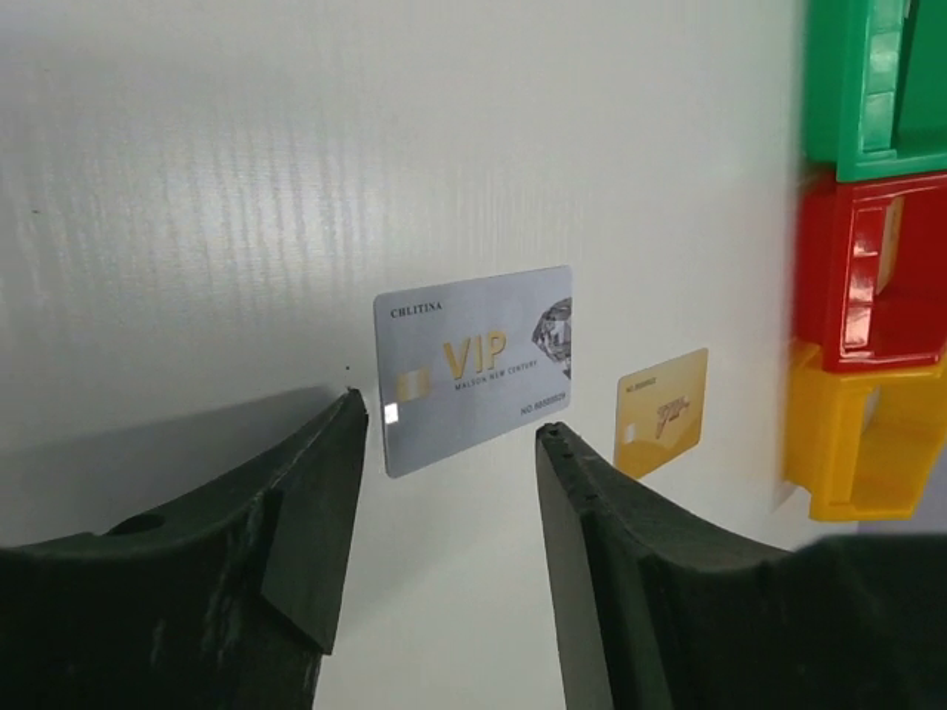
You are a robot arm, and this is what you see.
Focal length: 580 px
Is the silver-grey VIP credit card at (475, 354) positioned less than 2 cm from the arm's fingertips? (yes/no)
No.
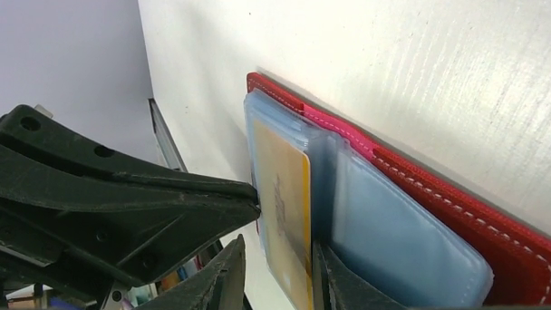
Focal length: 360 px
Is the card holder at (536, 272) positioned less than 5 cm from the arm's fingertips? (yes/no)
No.
